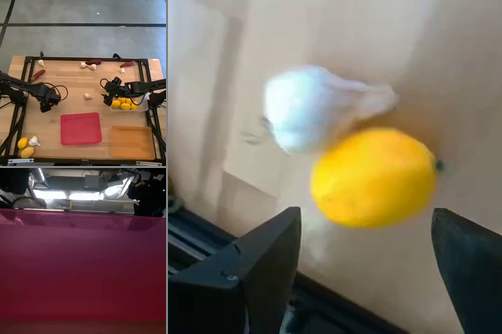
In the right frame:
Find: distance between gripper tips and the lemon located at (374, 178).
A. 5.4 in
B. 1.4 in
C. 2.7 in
B.
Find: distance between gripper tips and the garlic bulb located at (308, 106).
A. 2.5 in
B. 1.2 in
A.
